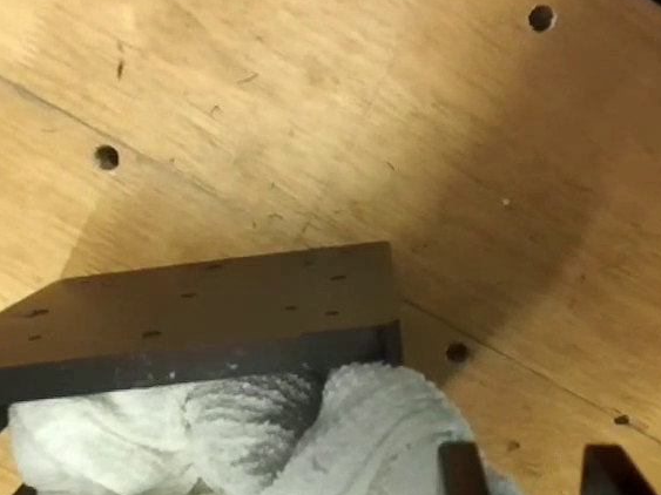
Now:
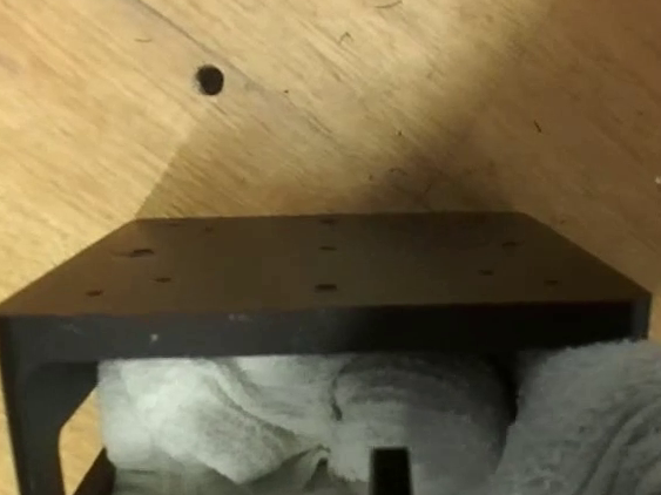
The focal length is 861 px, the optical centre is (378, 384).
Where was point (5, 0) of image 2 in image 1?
out of view
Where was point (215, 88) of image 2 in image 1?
[112, 163]
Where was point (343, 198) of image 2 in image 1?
[232, 245]
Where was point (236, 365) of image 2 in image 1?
[107, 399]
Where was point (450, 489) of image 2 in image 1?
[259, 487]
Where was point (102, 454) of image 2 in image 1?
[22, 480]
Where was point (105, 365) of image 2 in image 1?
[11, 407]
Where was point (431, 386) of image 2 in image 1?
[248, 405]
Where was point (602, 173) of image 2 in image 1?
[455, 200]
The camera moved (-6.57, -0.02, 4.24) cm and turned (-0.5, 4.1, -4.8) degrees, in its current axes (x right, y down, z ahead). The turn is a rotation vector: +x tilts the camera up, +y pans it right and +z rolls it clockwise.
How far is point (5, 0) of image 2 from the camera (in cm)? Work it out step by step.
In image 1: out of view, so can't triangulate
Depth ≈ 27.2 cm
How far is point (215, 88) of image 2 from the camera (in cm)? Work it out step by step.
In image 1: (112, 163)
Lens distortion: small
With the camera's turn undone = (112, 163) rotated by (0.5, -4.1, 4.8) degrees = (63, 125)
Shift in x = 63 - 215 = -152 px
Pixels from centre = 63 - 378 = -315 px
Depth = (focal length · move right - pixels from centre · move ahead) / shift = (861 · (-6.57) - (-315) · 4.24) / (-152) = (-5656.77 - (-1335.6)) / (-152) = -4321.17 / (-152) = 28.4 cm
